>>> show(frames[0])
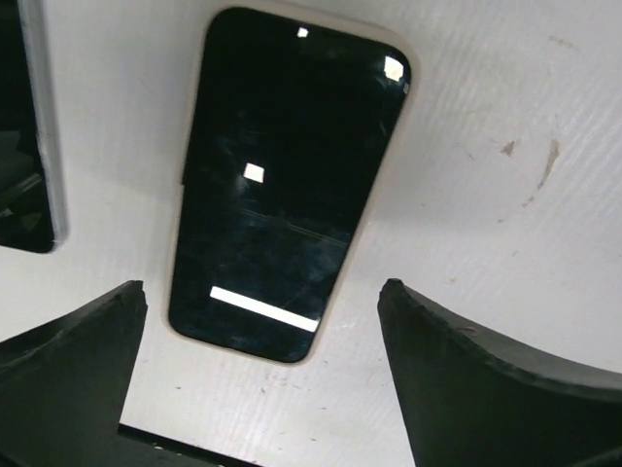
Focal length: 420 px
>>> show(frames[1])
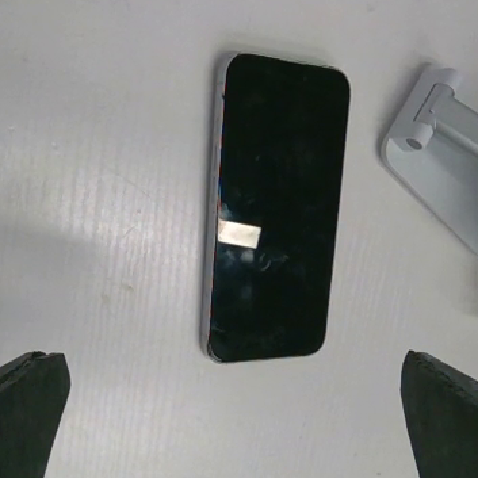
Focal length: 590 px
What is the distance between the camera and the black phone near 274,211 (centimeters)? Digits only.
28.5

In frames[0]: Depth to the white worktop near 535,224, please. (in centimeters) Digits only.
16.5

